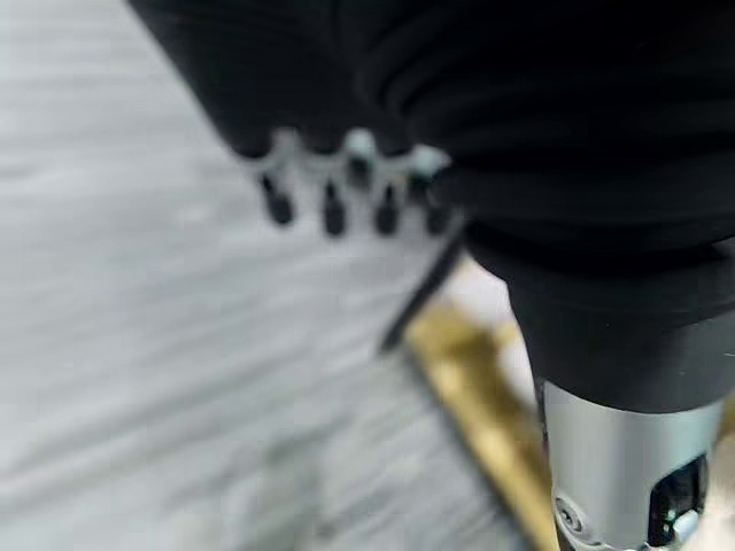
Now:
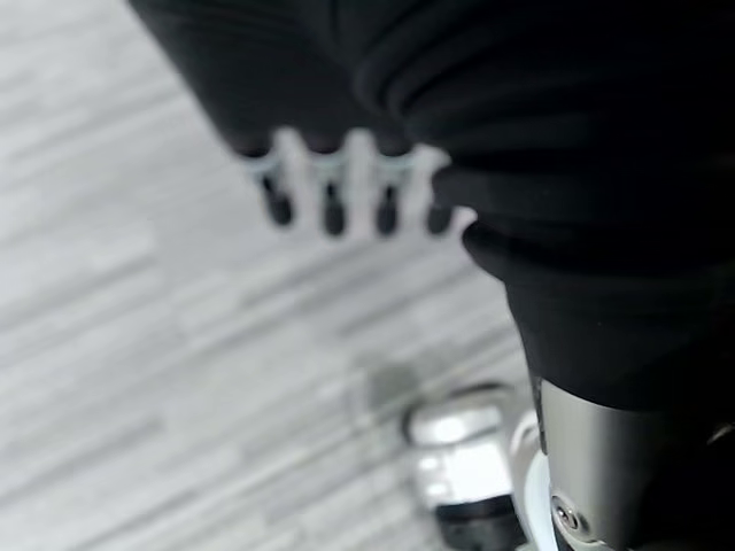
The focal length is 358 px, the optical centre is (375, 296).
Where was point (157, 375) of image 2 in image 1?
out of view
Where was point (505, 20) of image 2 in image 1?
on the gripper
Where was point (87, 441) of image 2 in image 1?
out of view
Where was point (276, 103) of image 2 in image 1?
on the gripper
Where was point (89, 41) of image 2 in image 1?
out of view
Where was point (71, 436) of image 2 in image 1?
out of view
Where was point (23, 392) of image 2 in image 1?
out of view
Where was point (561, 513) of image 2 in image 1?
on the gripper
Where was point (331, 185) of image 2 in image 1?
on the gripper
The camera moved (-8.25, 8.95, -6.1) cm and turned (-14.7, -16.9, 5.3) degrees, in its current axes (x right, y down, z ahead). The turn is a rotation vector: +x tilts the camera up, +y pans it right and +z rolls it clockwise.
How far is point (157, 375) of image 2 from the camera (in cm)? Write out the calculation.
Match in image 1: out of view, so can't triangulate
Estimated depth ≈ 52.7 cm
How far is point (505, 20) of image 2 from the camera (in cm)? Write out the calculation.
Match in image 1: it moves with the camera, so can't triangulate
Estimated depth ≈ 5.7 cm
